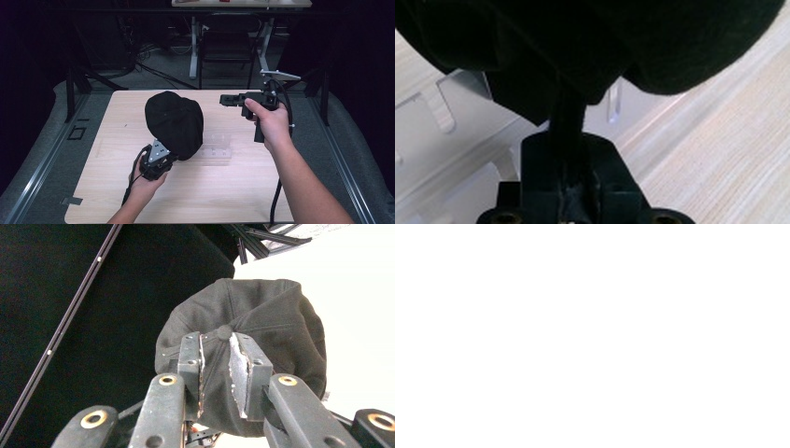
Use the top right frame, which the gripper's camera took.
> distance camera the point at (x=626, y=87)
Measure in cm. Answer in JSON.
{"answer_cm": 22.3}
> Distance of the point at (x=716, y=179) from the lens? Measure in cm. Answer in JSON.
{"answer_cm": 24.3}
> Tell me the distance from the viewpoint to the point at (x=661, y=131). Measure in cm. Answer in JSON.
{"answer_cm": 26.8}
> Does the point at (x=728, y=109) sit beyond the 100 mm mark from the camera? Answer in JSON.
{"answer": true}
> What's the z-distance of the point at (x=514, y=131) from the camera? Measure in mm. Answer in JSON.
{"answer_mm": 255}
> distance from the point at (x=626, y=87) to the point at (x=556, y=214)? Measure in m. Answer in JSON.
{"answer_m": 0.149}
